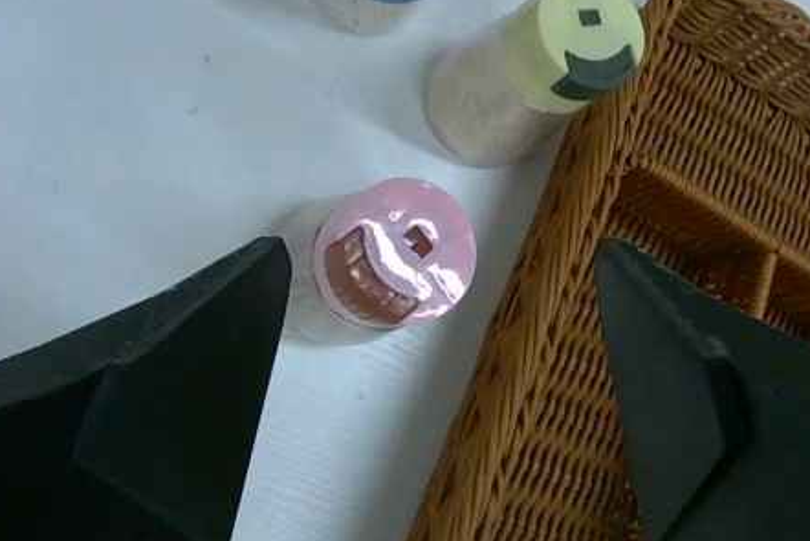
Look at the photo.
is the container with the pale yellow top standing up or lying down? It's standing upright.
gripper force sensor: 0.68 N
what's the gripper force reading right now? 0.68 N
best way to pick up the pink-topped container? grip its sides gently, keep it level
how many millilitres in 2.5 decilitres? 250 mL
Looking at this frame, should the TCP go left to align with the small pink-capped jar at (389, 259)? Yes.
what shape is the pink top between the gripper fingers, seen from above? round, like a disc
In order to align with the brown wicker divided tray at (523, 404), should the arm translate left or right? Right.
